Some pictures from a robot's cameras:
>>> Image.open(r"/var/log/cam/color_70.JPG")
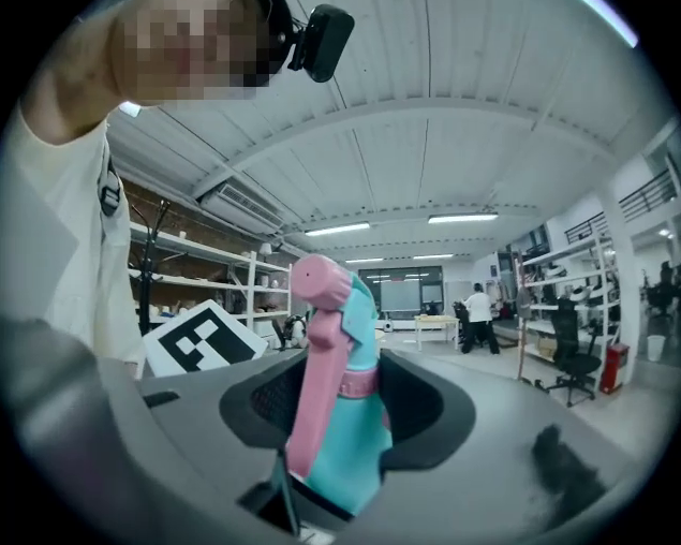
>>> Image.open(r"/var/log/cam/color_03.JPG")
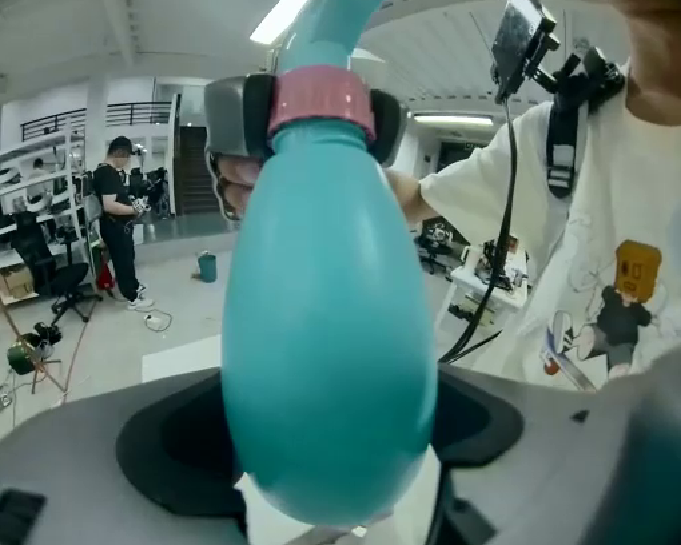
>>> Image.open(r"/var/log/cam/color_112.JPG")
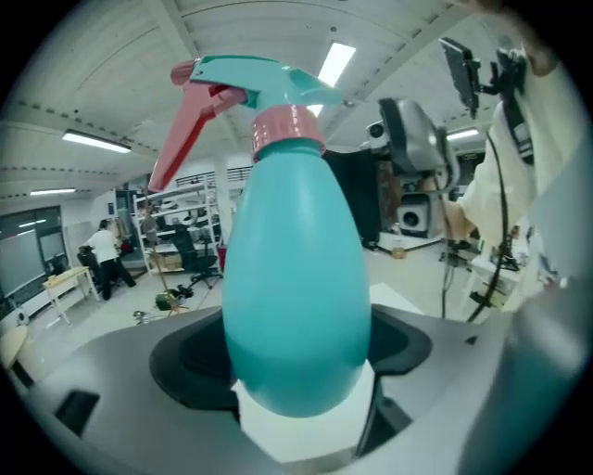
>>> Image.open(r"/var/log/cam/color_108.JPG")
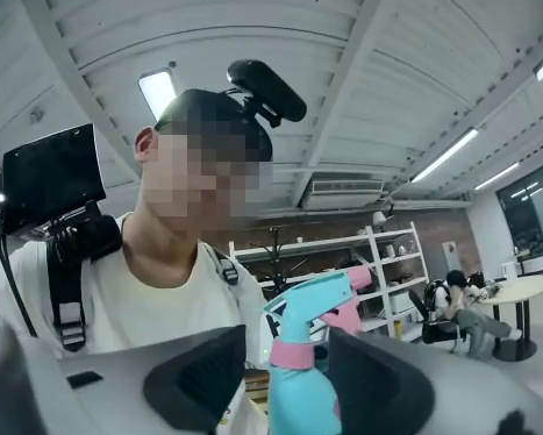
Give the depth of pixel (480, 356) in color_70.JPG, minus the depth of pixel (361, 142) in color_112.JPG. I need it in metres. -0.67 m
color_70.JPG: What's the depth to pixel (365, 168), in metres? ~2.01 m
